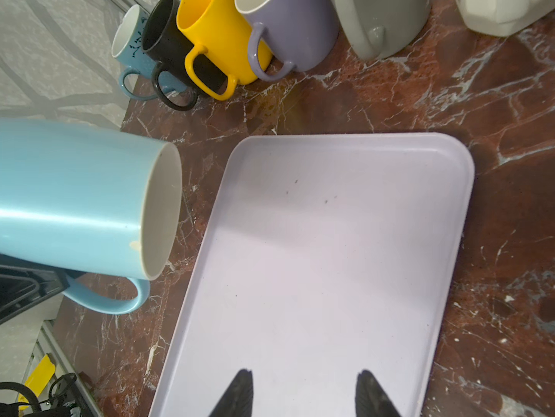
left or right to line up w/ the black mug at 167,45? left
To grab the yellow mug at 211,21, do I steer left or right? left
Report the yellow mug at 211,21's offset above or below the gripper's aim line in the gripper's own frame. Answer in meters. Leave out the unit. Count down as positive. -0.153
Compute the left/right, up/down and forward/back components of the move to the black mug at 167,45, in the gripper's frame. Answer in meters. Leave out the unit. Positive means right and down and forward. (-0.171, -0.140, 0.353)
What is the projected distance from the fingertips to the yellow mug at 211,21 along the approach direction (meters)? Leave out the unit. 0.288
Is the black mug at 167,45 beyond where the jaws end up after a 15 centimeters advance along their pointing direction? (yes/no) Yes.
